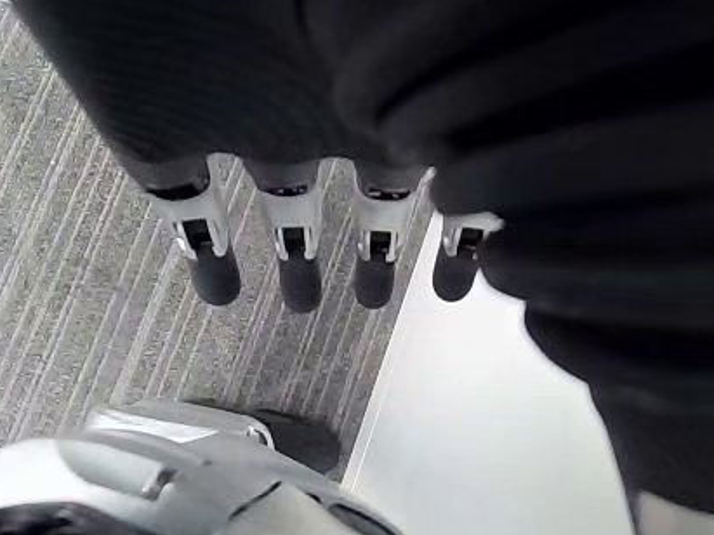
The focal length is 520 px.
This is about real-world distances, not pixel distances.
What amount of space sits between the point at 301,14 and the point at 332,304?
1.882 ft

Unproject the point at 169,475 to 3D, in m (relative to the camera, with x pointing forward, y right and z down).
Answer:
(0.092, -0.033, 0.036)

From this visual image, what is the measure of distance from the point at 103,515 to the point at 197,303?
0.55 meters

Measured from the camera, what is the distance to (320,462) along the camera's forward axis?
57.9cm

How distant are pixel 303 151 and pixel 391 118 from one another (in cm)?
3.0

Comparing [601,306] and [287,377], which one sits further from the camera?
[287,377]

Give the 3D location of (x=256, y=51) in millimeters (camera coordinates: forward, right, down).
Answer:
(69, -12, -26)

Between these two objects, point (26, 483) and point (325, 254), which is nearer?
point (26, 483)

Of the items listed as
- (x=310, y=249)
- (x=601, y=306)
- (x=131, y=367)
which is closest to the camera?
(x=601, y=306)

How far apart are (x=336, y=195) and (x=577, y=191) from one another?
23.81 inches

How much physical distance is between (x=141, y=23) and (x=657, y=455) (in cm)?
8.4

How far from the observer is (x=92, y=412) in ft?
1.90

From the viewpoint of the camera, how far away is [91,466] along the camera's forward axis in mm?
96

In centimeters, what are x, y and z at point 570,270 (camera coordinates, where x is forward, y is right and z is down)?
(6.1, 2.5, 0.0)

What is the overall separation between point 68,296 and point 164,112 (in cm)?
59.2

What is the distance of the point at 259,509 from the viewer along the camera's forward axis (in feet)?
0.29

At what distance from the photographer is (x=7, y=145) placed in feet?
2.04

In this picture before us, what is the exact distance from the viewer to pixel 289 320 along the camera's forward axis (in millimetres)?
620

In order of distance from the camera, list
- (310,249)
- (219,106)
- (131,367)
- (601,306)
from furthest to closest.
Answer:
(131,367) > (310,249) > (219,106) > (601,306)

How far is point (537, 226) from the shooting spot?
6.2 cm

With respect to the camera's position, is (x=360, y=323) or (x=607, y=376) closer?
(x=607, y=376)

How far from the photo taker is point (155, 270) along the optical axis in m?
0.61

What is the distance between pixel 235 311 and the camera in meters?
0.61
